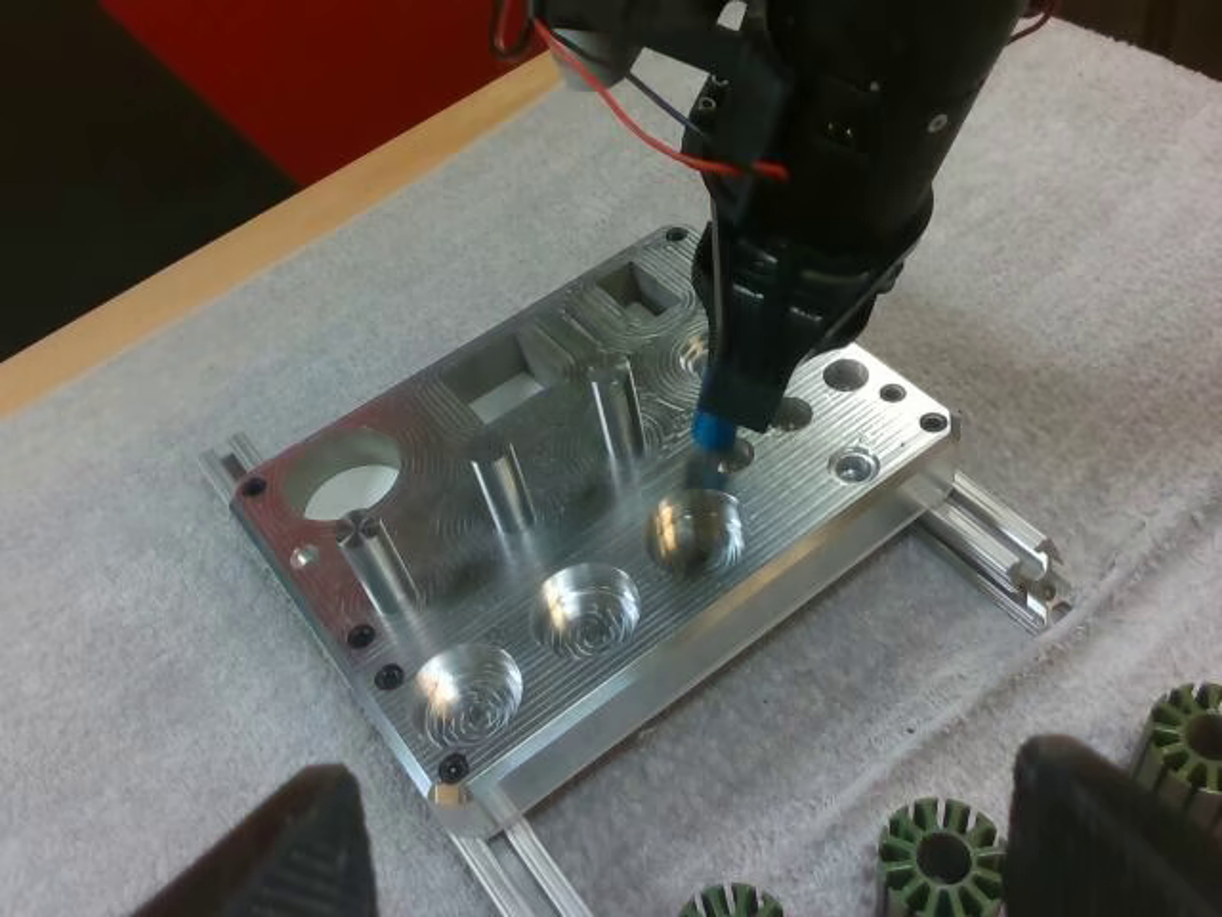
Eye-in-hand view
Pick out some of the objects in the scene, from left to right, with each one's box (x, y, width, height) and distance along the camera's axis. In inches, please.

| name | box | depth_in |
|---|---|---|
| gray cloth | [0, 25, 1222, 890] | 21.8 |
| silver metal block | [229, 229, 730, 610] | 16.7 |
| metal cylindrical pin | [336, 510, 84, 105] | 15.4 |
| metal cylindrical pin | [470, 432, 65, 101] | 16.0 |
| metal cylindrical pin | [586, 355, 59, 107] | 16.7 |

